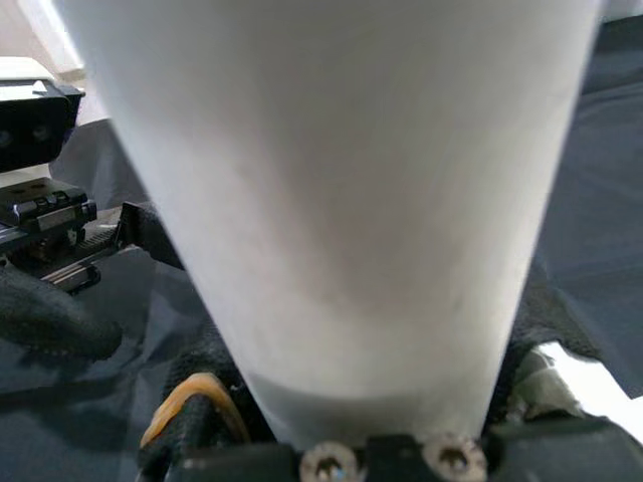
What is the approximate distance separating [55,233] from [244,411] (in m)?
0.145

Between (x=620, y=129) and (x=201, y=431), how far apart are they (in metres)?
0.405

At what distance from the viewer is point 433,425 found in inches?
2.97

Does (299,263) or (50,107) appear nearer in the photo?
(299,263)

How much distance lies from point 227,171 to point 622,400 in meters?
0.070

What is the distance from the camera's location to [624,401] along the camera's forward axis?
0.213 ft

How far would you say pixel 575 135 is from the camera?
0.338 m

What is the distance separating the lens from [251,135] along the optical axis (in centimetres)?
4.4

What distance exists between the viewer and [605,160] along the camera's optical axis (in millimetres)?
311

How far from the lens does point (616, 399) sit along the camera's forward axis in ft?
0.213

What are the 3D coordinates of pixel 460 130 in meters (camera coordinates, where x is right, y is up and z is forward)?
(0.015, 0.012, 0.045)

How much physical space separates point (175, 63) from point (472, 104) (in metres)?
0.032

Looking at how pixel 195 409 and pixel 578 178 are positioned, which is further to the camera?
pixel 578 178

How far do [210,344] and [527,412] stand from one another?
0.056m

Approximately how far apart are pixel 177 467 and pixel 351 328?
3.2 cm

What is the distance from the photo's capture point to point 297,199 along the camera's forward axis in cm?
4.8

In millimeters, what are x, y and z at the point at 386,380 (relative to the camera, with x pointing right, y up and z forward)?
(10, -24, 69)

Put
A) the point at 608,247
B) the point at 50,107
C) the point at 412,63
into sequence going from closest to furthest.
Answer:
the point at 412,63 < the point at 50,107 < the point at 608,247

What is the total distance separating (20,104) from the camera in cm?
15.3

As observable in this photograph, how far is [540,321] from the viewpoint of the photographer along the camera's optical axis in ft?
0.230

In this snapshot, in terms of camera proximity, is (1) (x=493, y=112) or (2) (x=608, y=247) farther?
(2) (x=608, y=247)

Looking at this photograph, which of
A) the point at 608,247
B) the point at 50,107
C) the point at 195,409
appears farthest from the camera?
the point at 608,247

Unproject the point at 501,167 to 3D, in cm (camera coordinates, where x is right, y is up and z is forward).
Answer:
(2.1, 0.9, 4.9)
